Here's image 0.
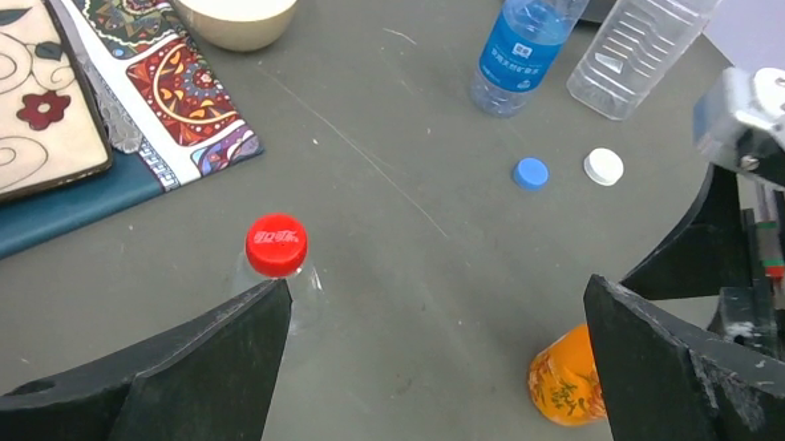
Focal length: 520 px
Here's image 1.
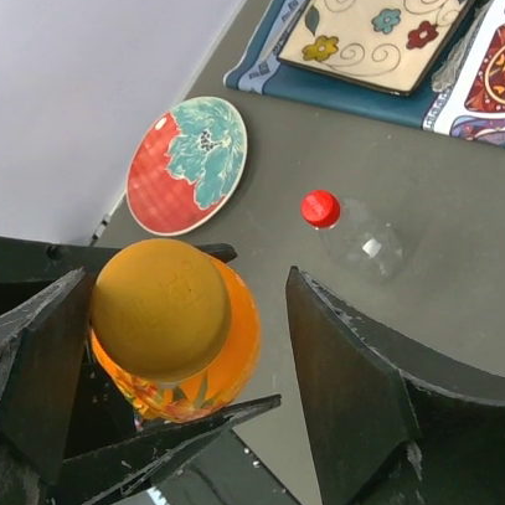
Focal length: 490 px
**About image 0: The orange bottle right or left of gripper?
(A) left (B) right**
B

